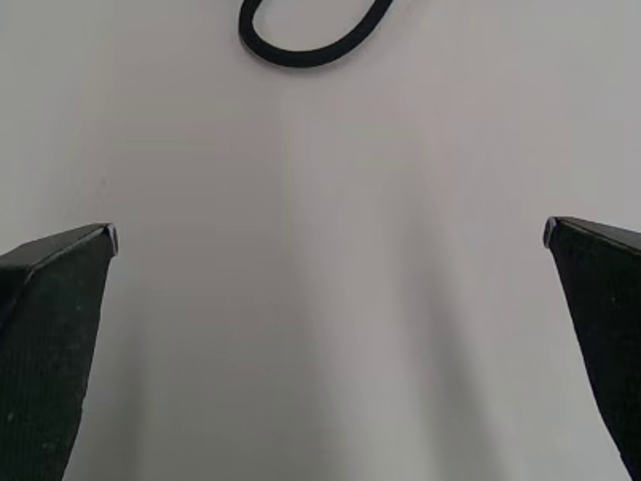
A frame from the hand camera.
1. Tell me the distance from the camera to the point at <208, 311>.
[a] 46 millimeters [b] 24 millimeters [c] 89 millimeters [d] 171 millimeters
d
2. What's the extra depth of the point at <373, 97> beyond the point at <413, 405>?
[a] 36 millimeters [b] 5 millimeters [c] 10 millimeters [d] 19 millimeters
a
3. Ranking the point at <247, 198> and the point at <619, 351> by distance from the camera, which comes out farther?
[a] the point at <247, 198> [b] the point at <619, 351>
a
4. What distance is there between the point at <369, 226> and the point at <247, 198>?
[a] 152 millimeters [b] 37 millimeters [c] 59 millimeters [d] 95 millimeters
b
